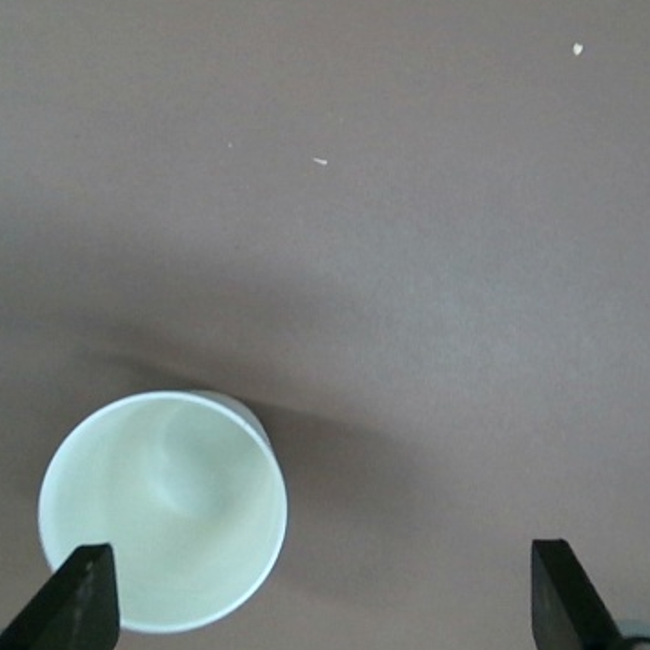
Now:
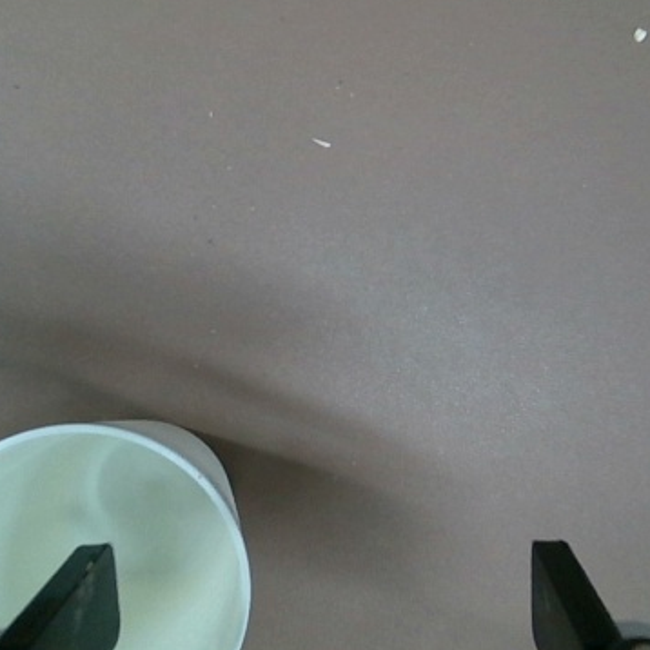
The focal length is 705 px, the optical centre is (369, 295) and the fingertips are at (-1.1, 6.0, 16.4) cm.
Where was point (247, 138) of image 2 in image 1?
[260, 161]
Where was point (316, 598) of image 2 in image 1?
[341, 520]
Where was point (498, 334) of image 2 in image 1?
[473, 305]
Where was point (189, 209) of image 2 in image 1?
[218, 222]
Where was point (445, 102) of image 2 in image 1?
[420, 118]
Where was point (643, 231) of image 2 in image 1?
[589, 212]
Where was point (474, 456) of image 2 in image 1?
[460, 404]
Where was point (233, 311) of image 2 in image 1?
[259, 301]
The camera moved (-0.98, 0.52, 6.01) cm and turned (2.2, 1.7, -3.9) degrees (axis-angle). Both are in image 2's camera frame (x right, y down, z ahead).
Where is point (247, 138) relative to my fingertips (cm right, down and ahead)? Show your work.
Match in image 1: (260, 161)
Lens distortion: small
With the camera's turn undone = (260, 161) rotated by (-2.2, -1.7, 3.9) degrees = (248, 180)
Disparity in y = 180 − 138 = 42 px
Pixels from centre = 180 − 295 = -115 px
Depth = (focal length × move down − pixels from centre × move ahead) / disparity = (705 × 0.52 − (-115) × 6.01) / 42 = (366.6 − (-691.15)) / 42 = 1057.75 / 42 = 25.2 cm
Right of the camera = (x − centre x) × depth / focal length = (247 − 369) × 25.2 / 705 = -4.4 cm
Down from the camera = (y − centre y) × depth / focal length = (138 − 295) × 25.2 / 705 = -5.6 cm
Offset = (right, down, depth) − fingertips = (-4.4, -5.6, 25.2) − (-1.1, 6.0, 16.4) = (-3.3, -11.6, 8.8) cm
If I closed now, would that point be between the fingertips? no
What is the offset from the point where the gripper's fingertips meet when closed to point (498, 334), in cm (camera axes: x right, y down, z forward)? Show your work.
Match in image 1: (473, 305)
Lens distortion: small
With the camera's turn undone = (473, 305) rotated by (-2.2, -1.7, 3.9) degrees = (450, 338)
Disparity in x = 450 − 498 = -48 px
Pixels from centre = 450 − 369 = 81 px
Depth = (focal length × move right − pixels from centre × move ahead) / disparity = (705 × (-0.98) − 81 × 6.01) / (-48) = (-690.9 − 486.81) / (-48) = -1177.71 / (-48) = 24.5 cm
Right of the camera = (x − centre x) × depth / focal length = (498 − 369) × 24.5 / 705 = 4.5 cm
Down from the camera = (y − centre y) × depth / focal length = (334 − 295) × 24.5 / 705 = 1.4 cm
Offset = (right, down, depth) − fingertips = (4.5, 1.4, 24.5) − (-1.1, 6.0, 16.4) = (5.6, -4.6, 8.1) cm
If I closed now, would that point be between the fingertips? no
